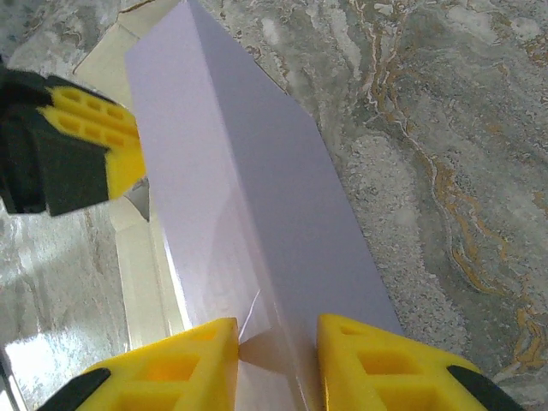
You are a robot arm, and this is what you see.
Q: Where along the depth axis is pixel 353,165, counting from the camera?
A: 23.7 cm
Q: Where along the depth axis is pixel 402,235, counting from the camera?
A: 21.4 cm
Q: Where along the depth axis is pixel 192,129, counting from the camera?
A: 11.4 cm
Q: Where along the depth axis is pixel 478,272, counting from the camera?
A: 19.1 cm
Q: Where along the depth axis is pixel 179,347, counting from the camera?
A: 7.3 cm
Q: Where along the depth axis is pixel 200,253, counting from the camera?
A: 10.4 cm
